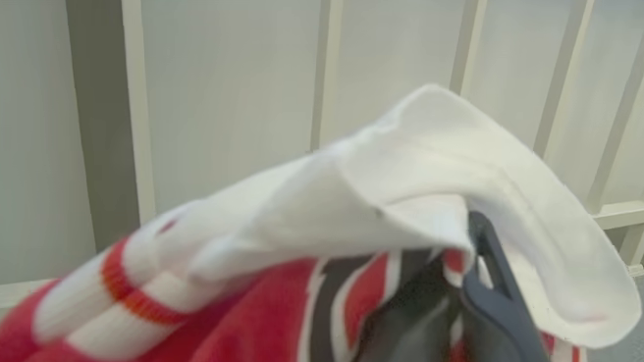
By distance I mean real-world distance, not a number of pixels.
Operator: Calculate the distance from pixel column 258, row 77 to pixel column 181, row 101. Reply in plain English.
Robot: From pixel column 258, row 77 to pixel column 181, row 101 it is 11.7 cm.
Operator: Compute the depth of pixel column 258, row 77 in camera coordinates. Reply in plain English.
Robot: In camera coordinates, pixel column 258, row 77 has a depth of 78.2 cm.
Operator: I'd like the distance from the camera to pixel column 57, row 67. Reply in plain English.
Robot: From the viewpoint of this photo, pixel column 57, row 67 is 71.7 cm away.
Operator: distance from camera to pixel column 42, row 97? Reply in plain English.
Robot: From the viewpoint of this photo, pixel column 42, row 97 is 74.7 cm away.
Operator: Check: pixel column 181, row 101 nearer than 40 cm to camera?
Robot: No.
